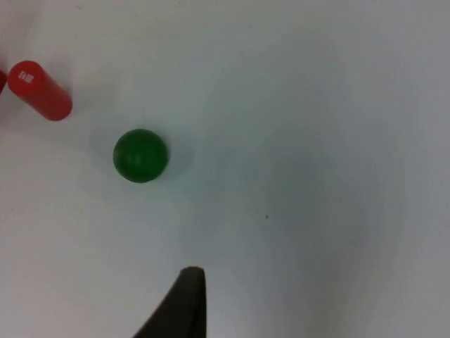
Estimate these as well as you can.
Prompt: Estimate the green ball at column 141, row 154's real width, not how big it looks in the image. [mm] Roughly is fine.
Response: approx. 43 millimeters

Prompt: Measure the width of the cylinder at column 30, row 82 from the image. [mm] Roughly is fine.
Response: approx. 27 millimeters

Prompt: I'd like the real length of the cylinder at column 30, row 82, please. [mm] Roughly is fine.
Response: approx. 62 millimeters

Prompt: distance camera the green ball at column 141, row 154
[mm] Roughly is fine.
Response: approx. 339 millimeters

